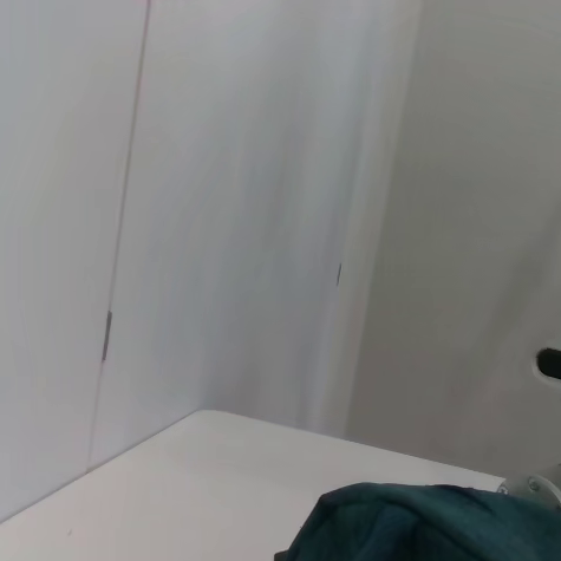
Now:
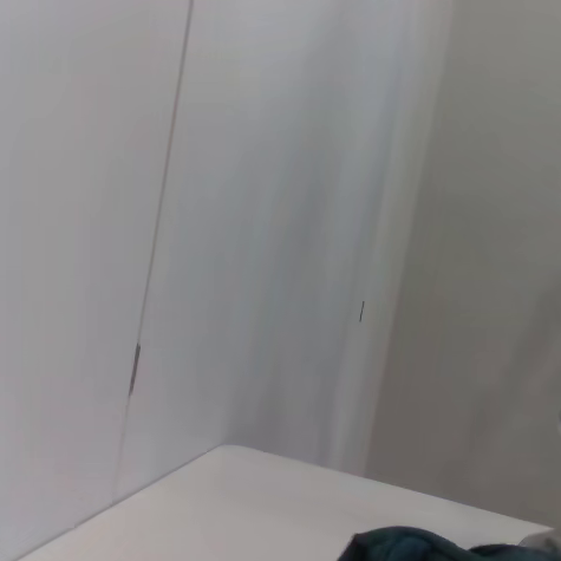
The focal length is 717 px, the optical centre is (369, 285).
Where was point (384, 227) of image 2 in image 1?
[360, 188]
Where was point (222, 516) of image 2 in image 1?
[198, 481]
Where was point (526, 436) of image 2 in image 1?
[502, 395]
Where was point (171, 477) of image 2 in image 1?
[147, 443]
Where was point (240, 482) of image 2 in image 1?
[216, 446]
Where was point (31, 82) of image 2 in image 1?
out of view
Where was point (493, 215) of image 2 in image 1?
[470, 176]
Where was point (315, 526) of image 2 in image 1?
[292, 488]
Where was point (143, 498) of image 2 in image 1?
[118, 464]
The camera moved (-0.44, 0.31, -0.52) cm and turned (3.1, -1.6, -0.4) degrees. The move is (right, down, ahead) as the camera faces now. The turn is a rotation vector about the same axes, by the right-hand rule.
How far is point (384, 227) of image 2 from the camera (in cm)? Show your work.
Same point in image 1: (360, 188)
Lens distortion: small
Corrected for the turn = (360, 188) rotated by (-3.1, 1.6, 0.4) degrees = (381, 227)
Parallax in x = 381 - 384 = -3 px, too small to triangulate
Depth by eye ≈ 132.9 cm
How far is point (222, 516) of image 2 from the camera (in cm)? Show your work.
Same point in image 1: (198, 481)
Lens distortion: small
Corrected for the turn = (198, 481) rotated by (-3.1, 1.6, 0.4) degrees = (215, 521)
Parallax in x = 215 - 222 = -7 px, too small to triangulate
Depth by eye ≈ 65.1 cm
